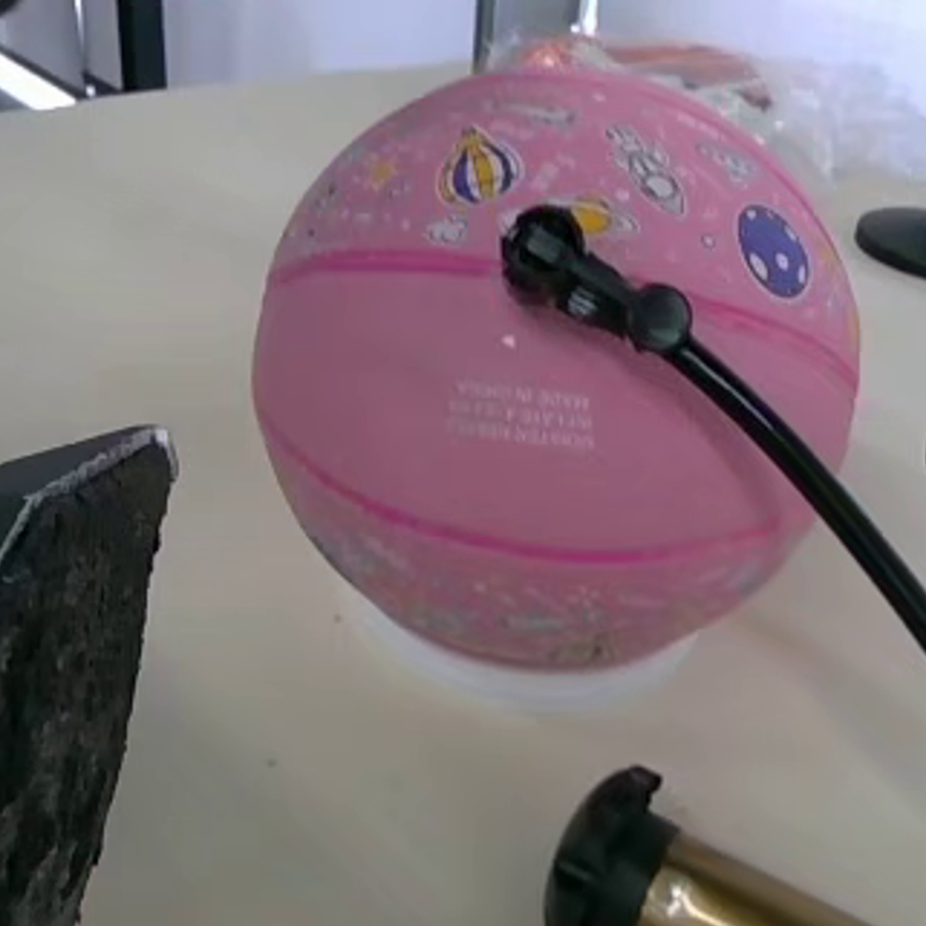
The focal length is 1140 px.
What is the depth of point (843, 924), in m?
0.243
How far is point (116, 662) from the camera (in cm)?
8.7
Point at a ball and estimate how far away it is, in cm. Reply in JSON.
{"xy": [512, 477], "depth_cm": 26.6}
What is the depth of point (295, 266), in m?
0.297
